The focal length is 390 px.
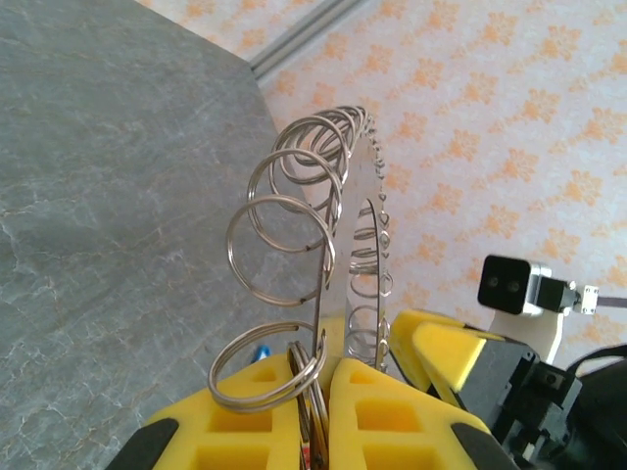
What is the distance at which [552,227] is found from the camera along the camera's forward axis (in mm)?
598

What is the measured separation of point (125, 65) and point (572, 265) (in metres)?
0.688

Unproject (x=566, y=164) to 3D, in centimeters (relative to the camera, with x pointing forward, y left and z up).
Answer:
(58.4, -39.5, 10.9)

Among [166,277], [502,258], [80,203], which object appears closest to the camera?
[502,258]

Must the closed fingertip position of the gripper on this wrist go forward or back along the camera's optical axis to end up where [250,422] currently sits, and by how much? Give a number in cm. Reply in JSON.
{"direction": "back", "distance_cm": 2.3}

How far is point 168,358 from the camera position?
13.67 inches

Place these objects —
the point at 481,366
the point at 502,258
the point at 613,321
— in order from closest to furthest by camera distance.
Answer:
the point at 481,366 < the point at 502,258 < the point at 613,321

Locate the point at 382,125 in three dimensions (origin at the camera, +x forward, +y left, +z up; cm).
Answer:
(71.0, -13.6, 20.3)

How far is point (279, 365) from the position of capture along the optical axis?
0.279 feet

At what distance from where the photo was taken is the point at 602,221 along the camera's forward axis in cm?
56.8

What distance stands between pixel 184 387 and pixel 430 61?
63.2 cm

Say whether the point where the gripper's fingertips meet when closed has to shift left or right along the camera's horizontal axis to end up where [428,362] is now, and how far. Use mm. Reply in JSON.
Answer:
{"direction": "right", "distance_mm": 69}

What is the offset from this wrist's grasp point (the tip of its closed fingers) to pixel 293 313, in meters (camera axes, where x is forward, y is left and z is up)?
(0.445, 0.023, -0.074)

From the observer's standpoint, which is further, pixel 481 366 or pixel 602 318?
pixel 602 318

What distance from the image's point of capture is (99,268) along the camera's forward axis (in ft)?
1.073

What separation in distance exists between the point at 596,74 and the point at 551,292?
0.479m

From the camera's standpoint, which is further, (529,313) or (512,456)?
(529,313)

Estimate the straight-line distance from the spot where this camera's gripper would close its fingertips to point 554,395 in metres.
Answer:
0.207

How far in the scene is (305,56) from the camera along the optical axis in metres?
0.772

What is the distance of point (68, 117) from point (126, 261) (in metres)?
0.150

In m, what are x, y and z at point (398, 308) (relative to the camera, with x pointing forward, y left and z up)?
(0.717, -0.167, -0.136)

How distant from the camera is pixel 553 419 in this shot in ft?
0.728

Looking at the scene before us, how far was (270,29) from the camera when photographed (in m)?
0.728

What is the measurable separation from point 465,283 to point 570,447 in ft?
1.354

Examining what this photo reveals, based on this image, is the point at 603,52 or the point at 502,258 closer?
the point at 502,258

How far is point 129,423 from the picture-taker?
0.969ft

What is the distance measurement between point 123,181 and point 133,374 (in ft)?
0.616
